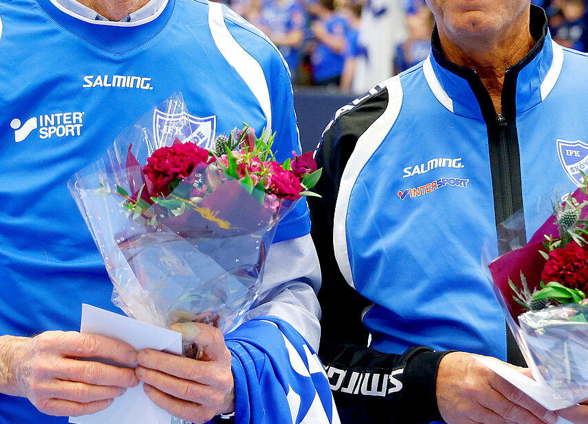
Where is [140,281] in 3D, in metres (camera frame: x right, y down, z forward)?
(-0.20, 0.09, 1.75)

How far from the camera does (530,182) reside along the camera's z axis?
2245 mm

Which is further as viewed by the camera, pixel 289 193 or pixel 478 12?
pixel 478 12

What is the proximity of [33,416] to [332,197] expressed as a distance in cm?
67

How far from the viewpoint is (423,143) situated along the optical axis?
2.32 m

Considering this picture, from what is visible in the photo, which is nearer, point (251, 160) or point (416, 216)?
point (251, 160)

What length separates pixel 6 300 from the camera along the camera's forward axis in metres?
1.94

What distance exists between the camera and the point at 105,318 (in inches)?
67.8

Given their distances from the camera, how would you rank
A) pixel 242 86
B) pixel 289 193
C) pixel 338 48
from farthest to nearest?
pixel 338 48, pixel 242 86, pixel 289 193

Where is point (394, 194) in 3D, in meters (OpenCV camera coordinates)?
(0.17, -0.03, 2.30)

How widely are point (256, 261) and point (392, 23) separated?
1328cm

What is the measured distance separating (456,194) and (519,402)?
430 mm

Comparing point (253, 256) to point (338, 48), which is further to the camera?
point (338, 48)

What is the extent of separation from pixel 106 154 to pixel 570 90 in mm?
903

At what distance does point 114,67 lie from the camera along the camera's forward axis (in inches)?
79.4

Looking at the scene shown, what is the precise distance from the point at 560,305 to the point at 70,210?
27.9 inches

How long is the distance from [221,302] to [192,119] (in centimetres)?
31

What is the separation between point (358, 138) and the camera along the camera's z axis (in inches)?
92.7

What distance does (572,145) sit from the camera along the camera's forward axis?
2.27m

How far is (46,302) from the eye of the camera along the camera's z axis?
6.30 feet

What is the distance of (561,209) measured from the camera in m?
1.93

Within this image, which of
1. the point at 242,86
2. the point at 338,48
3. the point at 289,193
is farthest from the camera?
the point at 338,48

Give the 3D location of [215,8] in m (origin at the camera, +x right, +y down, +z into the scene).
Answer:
(-0.13, -0.33, 2.18)
